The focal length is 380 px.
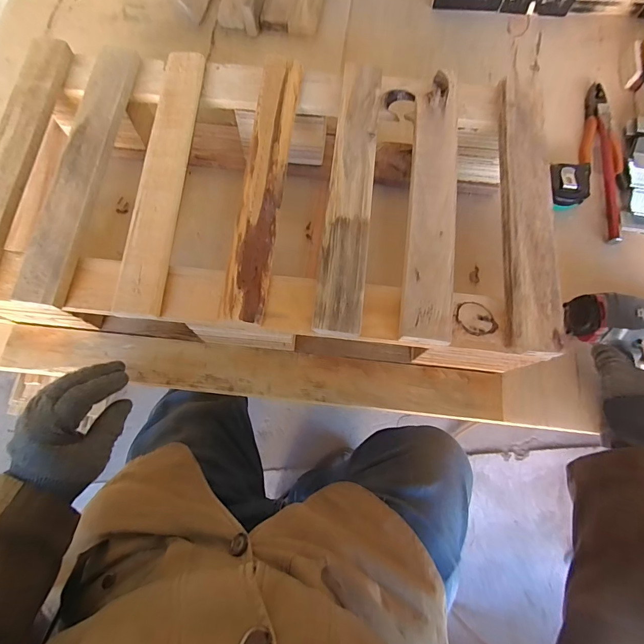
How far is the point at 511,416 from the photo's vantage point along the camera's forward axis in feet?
1.62

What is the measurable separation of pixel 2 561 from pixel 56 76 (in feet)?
1.76

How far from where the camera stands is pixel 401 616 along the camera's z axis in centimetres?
41.3

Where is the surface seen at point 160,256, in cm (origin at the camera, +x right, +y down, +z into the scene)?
(-17.4, -6.9, 39.6)

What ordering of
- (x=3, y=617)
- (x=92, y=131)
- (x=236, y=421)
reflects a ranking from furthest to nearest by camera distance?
(x=236, y=421)
(x=92, y=131)
(x=3, y=617)

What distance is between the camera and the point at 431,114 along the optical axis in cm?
46.2

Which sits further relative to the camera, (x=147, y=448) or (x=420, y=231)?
(x=147, y=448)

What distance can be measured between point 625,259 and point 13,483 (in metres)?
0.79

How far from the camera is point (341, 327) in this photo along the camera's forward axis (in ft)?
1.24

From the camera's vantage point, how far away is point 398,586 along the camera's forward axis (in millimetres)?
442

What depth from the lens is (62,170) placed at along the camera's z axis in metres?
0.42

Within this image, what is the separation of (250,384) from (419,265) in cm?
24.9

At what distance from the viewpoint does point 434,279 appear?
400 millimetres

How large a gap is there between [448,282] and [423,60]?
18.94 inches

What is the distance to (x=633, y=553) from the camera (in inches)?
12.95

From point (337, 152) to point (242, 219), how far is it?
0.454ft

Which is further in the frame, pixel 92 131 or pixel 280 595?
pixel 92 131

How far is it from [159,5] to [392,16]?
1.382 ft

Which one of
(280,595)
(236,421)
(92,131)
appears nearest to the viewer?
(280,595)

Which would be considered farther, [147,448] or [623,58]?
[623,58]

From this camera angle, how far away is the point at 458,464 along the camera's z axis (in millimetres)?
629

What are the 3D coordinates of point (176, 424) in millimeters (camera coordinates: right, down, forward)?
(-231, 162, 575)

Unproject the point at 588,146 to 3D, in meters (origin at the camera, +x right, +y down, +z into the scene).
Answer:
(0.409, -0.269, 0.614)
